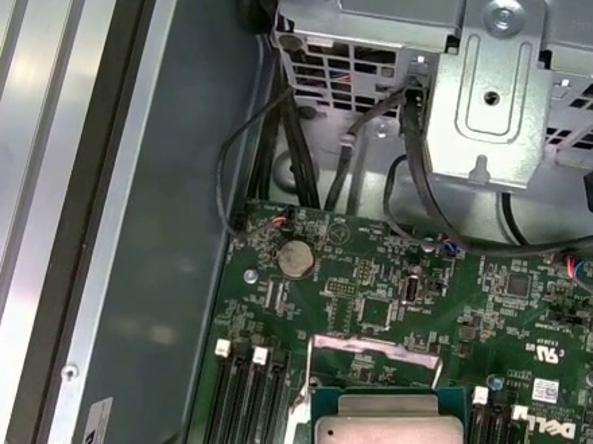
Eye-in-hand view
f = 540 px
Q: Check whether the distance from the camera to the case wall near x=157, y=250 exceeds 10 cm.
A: yes
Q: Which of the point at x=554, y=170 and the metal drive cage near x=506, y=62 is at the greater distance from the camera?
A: the point at x=554, y=170
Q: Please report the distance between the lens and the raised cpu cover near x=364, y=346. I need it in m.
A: 0.287 m
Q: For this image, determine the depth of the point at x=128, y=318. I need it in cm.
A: 19.8 cm
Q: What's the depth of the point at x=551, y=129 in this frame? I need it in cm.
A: 27.9 cm
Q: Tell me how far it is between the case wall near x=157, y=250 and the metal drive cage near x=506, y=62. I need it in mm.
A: 162 mm
